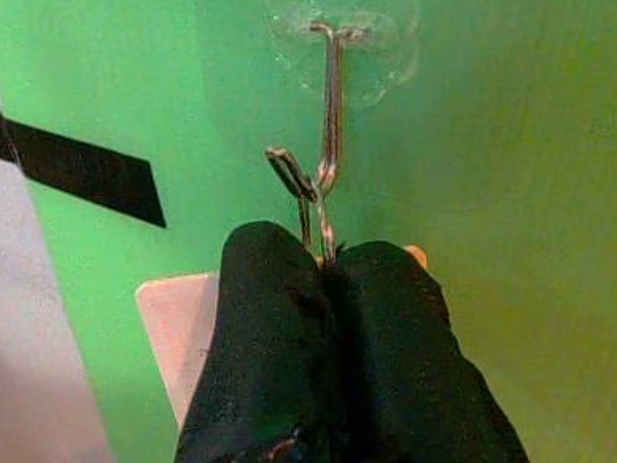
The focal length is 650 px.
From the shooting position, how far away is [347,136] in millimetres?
104

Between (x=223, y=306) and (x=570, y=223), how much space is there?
0.053m

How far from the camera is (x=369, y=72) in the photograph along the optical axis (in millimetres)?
97

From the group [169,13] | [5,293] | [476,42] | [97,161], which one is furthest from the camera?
[5,293]

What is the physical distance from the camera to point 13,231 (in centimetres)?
18.4

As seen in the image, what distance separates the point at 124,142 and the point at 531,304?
8.5cm

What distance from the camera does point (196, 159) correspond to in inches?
4.93

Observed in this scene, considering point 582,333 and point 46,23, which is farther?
point 46,23

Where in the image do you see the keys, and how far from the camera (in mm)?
[298,177], 102 mm

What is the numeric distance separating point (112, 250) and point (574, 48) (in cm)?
11.8

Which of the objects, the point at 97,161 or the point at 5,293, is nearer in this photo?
the point at 97,161

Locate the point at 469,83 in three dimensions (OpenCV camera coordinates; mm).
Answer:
(23, -21, 91)

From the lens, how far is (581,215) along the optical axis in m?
0.095

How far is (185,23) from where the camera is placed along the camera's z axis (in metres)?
0.108

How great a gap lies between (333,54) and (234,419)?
0.058 m

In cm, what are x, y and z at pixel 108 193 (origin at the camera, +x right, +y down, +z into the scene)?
(-4.7, -0.9, 14.8)

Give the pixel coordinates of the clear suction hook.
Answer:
(337, 27)

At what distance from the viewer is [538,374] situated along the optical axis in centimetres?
11.5

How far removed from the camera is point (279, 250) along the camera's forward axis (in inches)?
3.31
